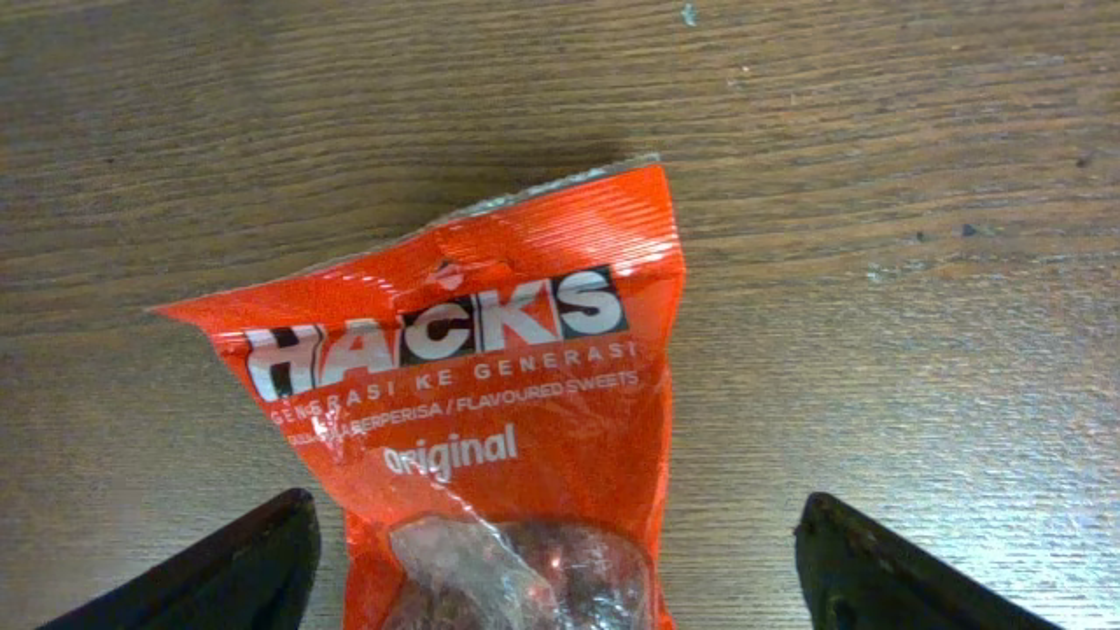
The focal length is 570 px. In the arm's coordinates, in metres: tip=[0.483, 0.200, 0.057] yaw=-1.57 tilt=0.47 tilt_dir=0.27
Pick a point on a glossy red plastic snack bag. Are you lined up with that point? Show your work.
Glossy red plastic snack bag: pixel (448, 364)
Spot straight below the gripper: (564, 494)
Offset right in the picture ≈ -0.025 m
Offset up in the picture ≈ 0.025 m
Picture right, in the arm's axes = (cos(yaw), sin(yaw)) = (cos(-1.57), sin(-1.57)) = (0.001, -1.000)
Picture up, in the arm's axes = (-sin(yaw), cos(yaw)) = (1.000, 0.001)
Move = offset right × picture right + offset up × picture up = -0.025 × (0.001, -1.000) + 0.025 × (1.000, 0.001) = (0.025, 0.025) m
Goal = tip + move = (0.483, 0.200) + (0.025, 0.025) = (0.508, 0.225) m
Length of the move = √(0.025² + 0.025²) = 0.035 m
Lined up (within 0.02 m)? 0.035 ≥ 0.02, so no
